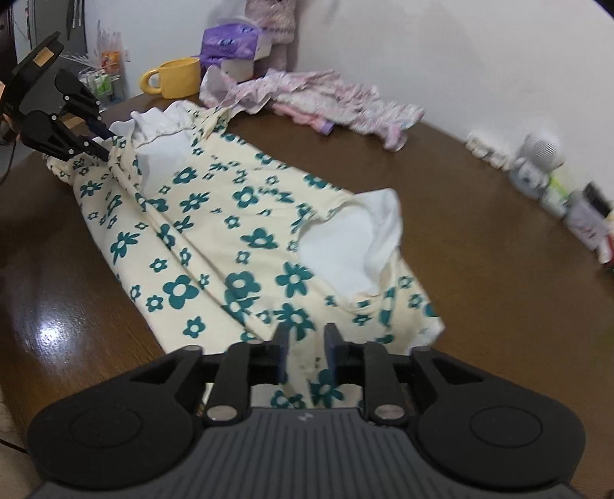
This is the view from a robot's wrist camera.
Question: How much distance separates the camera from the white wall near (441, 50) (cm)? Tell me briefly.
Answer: The white wall near (441, 50) is at a depth of 42.2 cm.

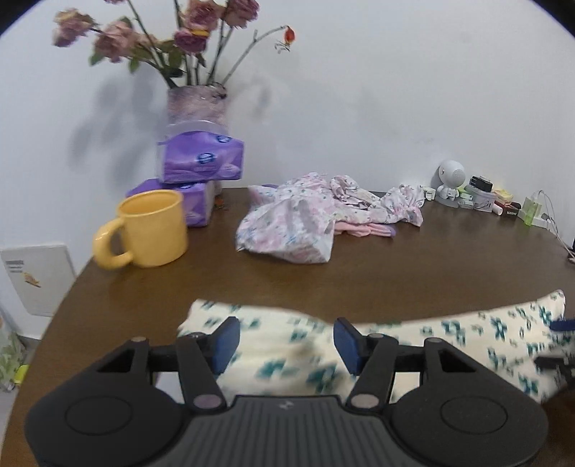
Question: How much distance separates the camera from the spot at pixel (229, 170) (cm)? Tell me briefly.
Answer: The spot at pixel (229, 170) is at a depth of 41.4 cm.

